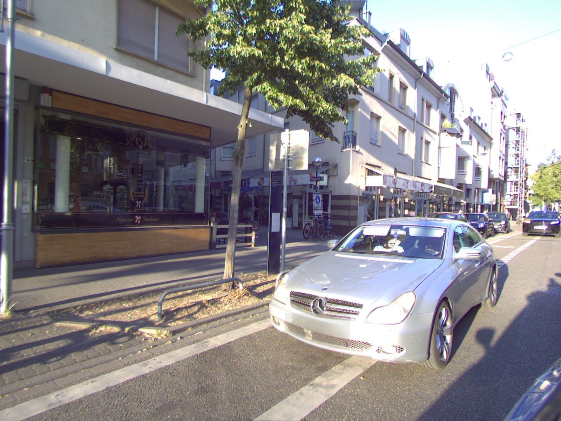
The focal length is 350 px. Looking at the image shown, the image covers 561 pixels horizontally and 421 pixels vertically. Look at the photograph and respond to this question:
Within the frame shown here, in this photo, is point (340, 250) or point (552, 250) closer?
point (340, 250)

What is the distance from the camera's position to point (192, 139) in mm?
10566

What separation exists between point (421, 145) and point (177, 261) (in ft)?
70.6

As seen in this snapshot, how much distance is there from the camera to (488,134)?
4287 centimetres

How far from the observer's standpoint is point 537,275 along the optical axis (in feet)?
26.6

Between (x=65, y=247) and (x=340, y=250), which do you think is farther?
(x=65, y=247)

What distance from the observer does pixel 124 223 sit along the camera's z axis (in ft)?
27.5

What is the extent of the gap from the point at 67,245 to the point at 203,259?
3.08 metres

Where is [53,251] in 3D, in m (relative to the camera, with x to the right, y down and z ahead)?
(-4.83, 0.84, 7.25)

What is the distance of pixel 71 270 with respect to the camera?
6994 mm

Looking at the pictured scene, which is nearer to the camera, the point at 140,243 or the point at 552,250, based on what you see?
the point at 140,243

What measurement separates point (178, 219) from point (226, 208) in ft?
66.1

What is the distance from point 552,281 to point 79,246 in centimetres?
1015

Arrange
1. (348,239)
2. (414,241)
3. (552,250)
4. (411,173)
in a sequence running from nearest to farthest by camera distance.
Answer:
1. (348,239)
2. (414,241)
3. (552,250)
4. (411,173)

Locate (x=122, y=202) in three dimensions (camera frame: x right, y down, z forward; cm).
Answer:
(-811, -40, 1758)

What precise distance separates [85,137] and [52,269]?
2844 mm

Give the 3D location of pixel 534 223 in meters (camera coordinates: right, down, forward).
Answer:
(16.08, 0.76, 22.71)

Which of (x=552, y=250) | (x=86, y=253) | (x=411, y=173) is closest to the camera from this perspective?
(x=86, y=253)

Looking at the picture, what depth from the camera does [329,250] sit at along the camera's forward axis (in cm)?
478

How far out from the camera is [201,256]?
9385mm

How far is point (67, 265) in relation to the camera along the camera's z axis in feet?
24.5

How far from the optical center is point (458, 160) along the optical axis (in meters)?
32.9

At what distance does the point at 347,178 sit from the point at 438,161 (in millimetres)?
13844
